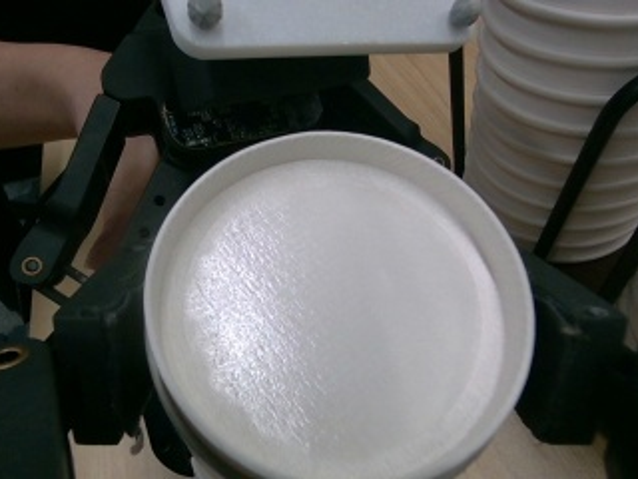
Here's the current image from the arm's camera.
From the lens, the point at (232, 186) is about 8.3 centimetres away.
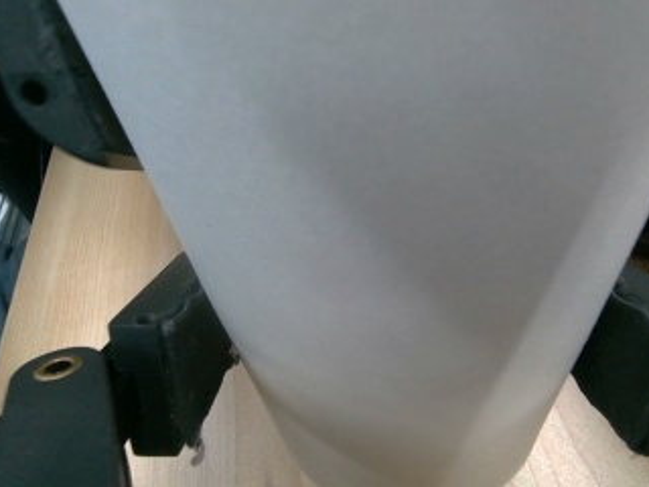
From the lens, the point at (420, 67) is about 3.6 centimetres away.
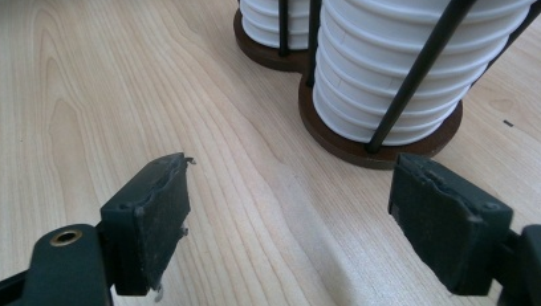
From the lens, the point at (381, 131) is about 15.2 centimetres away.
